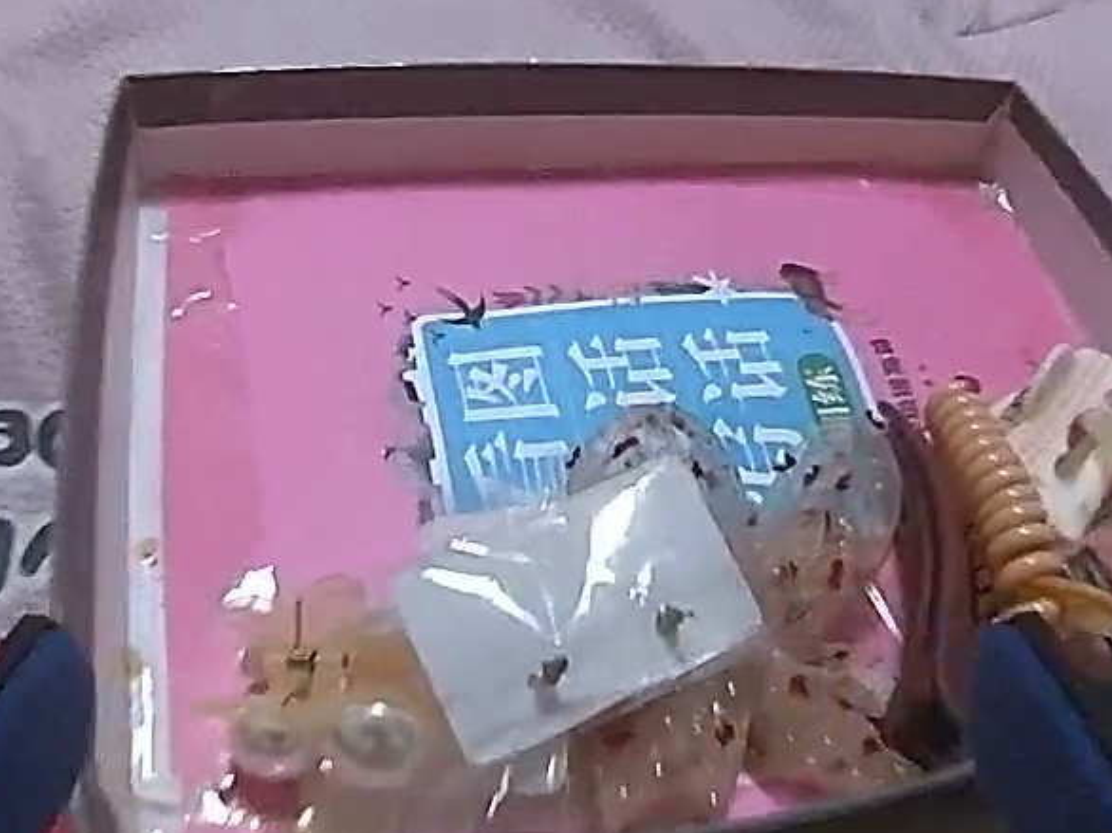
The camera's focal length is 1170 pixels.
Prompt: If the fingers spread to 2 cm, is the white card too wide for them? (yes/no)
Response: yes

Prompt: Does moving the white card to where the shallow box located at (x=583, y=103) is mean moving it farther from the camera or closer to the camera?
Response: farther

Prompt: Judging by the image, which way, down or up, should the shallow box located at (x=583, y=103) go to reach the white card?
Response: down

